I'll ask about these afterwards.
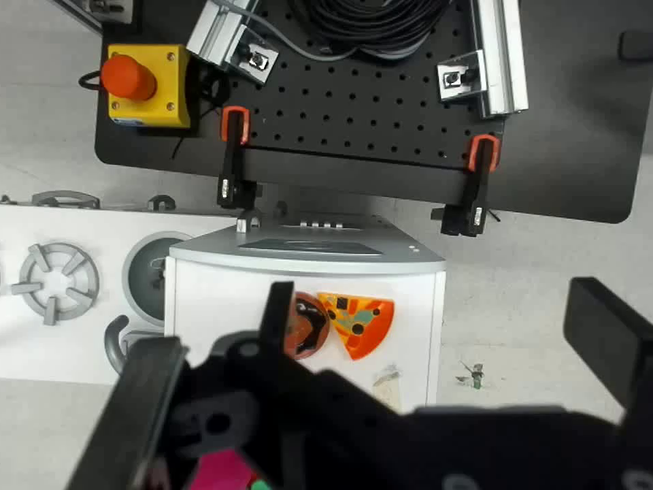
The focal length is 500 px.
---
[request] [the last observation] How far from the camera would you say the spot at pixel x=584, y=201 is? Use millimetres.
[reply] 541 mm
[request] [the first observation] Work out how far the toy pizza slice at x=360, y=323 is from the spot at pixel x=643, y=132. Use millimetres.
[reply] 377 mm
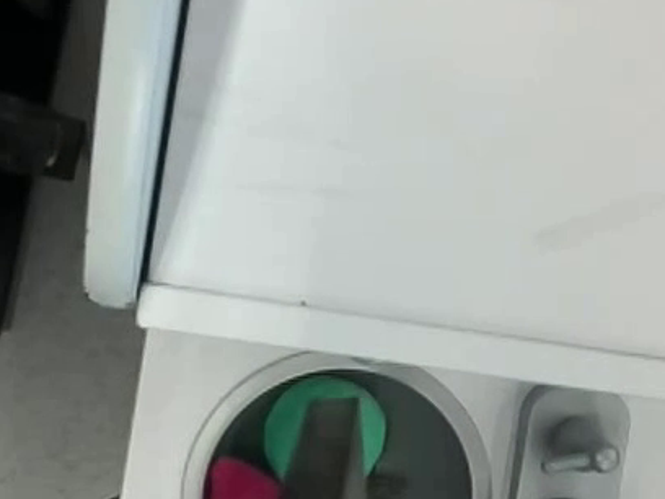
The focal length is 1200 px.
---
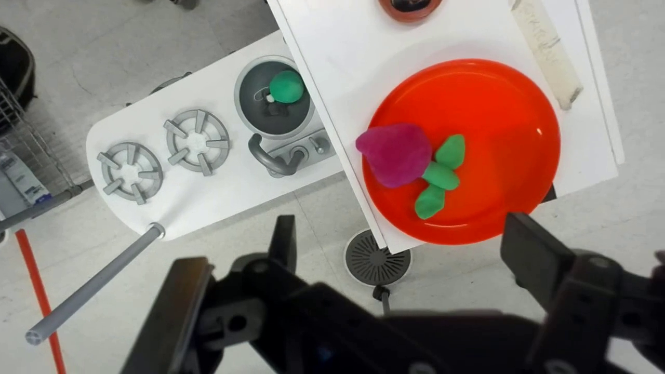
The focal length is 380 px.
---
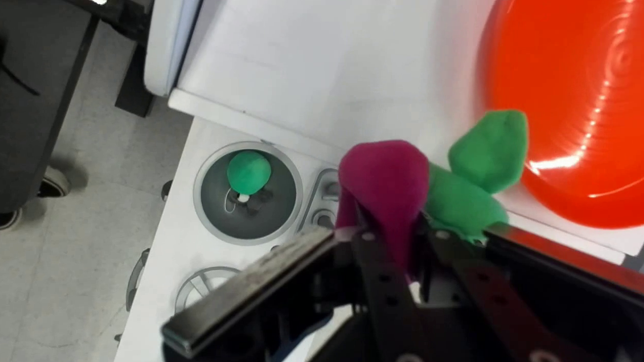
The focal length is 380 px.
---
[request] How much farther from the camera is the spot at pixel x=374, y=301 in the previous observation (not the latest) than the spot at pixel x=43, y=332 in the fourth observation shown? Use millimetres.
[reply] 402 mm
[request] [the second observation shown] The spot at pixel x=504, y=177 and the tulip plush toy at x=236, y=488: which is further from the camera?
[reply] the tulip plush toy at x=236, y=488
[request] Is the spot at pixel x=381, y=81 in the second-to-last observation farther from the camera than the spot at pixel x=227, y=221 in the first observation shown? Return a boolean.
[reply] false
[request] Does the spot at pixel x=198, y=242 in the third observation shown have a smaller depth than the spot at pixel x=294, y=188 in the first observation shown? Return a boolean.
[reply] false
